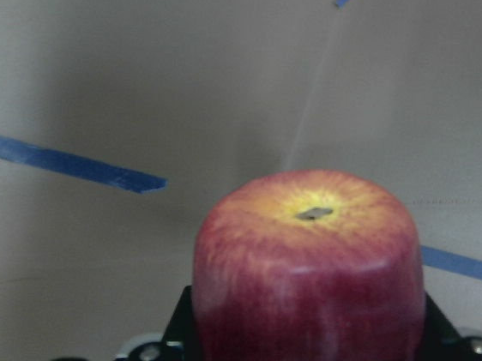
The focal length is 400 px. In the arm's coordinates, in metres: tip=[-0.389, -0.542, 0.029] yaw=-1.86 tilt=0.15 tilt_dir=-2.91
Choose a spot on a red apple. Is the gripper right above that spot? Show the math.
Red apple: pixel (308, 274)
Where the gripper would land: (290, 259)
Error right in the image: about -0.002 m
Error up in the image: about 0.029 m, ignoring height (the point only appears below the landing spot because of the viewpoint)
Image right, in the arm's axes = (cos(yaw), sin(yaw)) = (cos(-1.86), sin(-1.86)) = (-0.285, -0.958)
Image up, in the arm's axes = (-sin(yaw), cos(yaw)) = (0.958, -0.285)
Move = error right * image right + error up * image up = -0.002 * (-0.285, -0.958) + 0.029 * (0.958, -0.285) = (0.028, -0.006) m
New position = tip + move = (-0.389, -0.542) + (0.028, -0.006) = (-0.361, -0.548) m
Distance to move = sqrt(0.028^2 + (-0.006)^2) = 0.029 m
Lined up (within 0.02 m)? 0.029 >= 0.02, so no
